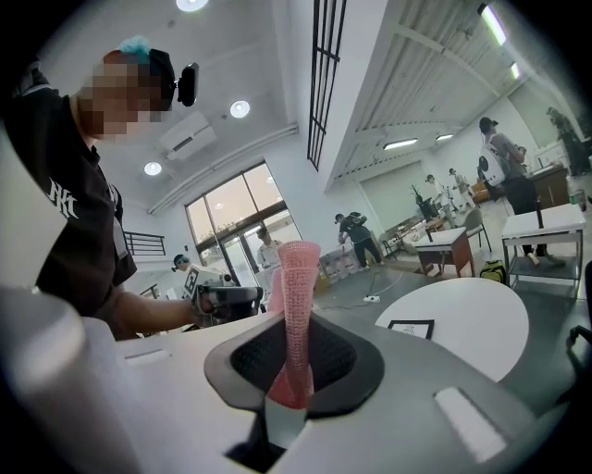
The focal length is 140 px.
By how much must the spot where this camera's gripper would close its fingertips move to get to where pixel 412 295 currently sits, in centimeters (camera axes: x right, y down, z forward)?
(52.7, 18.5, 38.1)

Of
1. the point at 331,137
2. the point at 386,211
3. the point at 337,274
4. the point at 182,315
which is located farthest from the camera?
the point at 386,211

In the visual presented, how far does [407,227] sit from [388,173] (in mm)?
2031

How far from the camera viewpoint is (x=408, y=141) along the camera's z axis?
2.353 metres

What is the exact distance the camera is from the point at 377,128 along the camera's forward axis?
217.4 centimetres

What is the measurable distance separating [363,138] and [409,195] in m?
3.416

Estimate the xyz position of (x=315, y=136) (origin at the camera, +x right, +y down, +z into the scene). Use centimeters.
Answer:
(54.2, -263.2, 299.6)

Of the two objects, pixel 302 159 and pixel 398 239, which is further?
pixel 302 159

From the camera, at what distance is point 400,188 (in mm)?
4123

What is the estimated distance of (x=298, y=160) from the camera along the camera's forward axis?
14.077 ft

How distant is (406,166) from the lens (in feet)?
13.555

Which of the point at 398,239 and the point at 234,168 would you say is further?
the point at 234,168

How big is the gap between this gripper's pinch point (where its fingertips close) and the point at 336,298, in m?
2.680

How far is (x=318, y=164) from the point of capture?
3778mm

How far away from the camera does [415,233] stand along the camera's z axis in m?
3.346

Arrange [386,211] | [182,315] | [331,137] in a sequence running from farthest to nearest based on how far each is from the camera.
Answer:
1. [386,211]
2. [331,137]
3. [182,315]

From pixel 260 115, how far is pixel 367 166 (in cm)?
391.8

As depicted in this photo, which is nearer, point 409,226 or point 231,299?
point 231,299

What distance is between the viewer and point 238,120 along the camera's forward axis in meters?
3.434

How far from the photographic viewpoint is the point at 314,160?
12.985ft

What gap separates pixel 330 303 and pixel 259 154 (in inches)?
193.69

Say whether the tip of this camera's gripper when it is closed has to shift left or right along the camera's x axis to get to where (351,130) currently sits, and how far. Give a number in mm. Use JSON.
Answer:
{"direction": "right", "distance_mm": 905}

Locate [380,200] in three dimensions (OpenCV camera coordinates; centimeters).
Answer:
(288.3, -138.0, 413.7)

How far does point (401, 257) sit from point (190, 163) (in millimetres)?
7358

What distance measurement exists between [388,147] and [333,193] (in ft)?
6.686

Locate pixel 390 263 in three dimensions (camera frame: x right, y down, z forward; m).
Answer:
(2.290, 0.512, 2.915)

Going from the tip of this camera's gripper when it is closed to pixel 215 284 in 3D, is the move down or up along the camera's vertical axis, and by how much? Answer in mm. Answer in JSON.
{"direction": "down", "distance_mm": 40}
